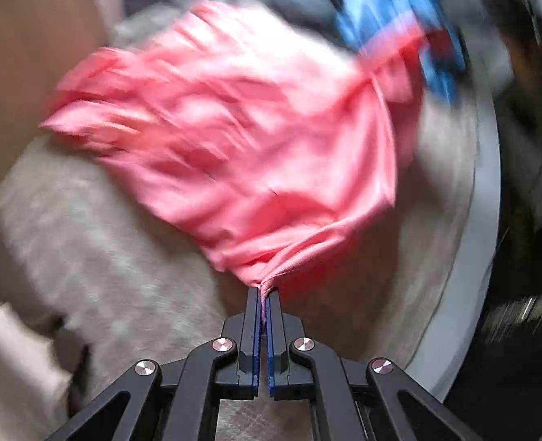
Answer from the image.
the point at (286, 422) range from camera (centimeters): 15.5
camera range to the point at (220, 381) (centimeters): 6.2
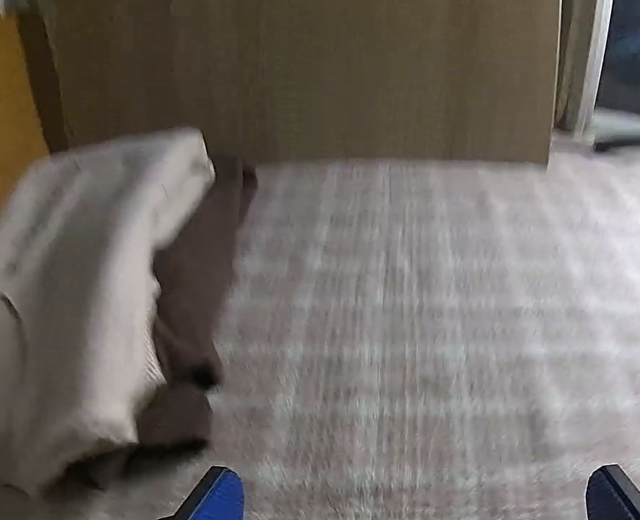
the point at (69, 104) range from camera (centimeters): 45.5
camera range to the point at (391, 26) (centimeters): 37.5
